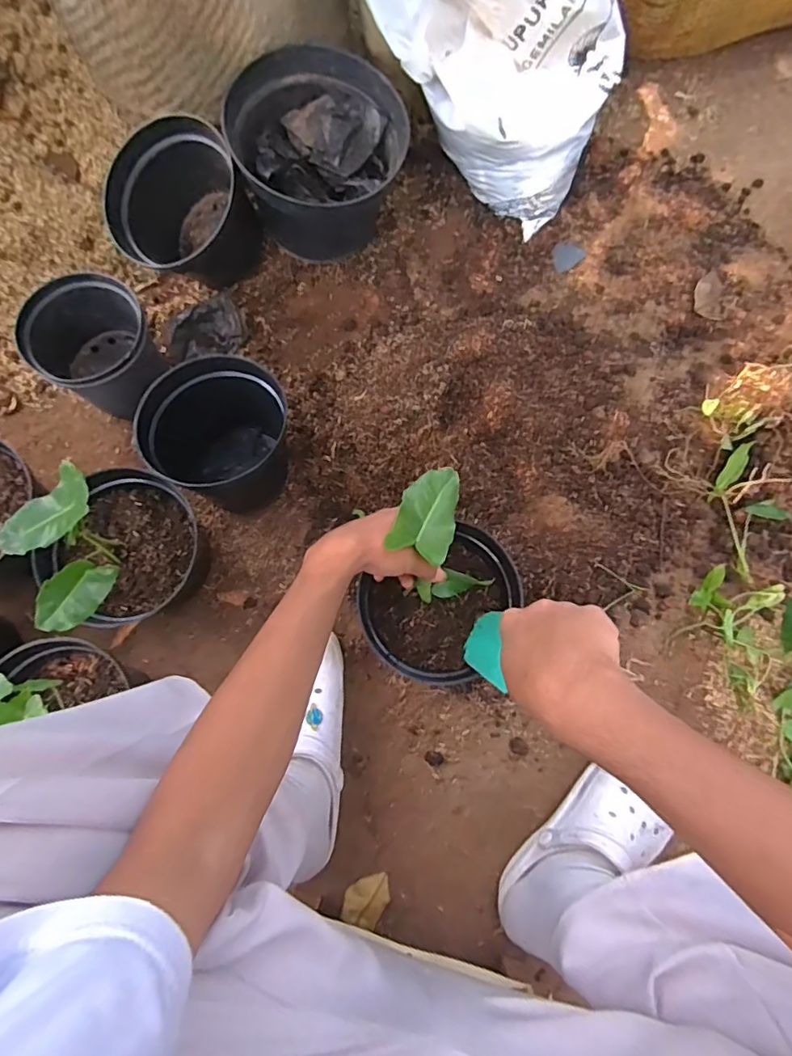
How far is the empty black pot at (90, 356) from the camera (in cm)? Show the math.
Edge pixels: (30, 296), (153, 382)
True size ≈ 19.8 cm
Size in the image = sqrt((153 - 30)^2 + (382 - 296)^2) = 150 px
Focal length ≈ 540 px
Distance = focal length * true size / size in the image = 540 * 19.8 / 150 = 71.3 cm
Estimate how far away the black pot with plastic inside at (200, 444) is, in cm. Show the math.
Edge pixels: (231, 355), (232, 513)
True size ≈ 20.4 cm
Size in the image = sqrt((232 - 231)^2 + (513 - 355)^2) = 158 px
Distance = focal length * true size / size in the image = 540 * 20.4 / 158 = 69.7 cm
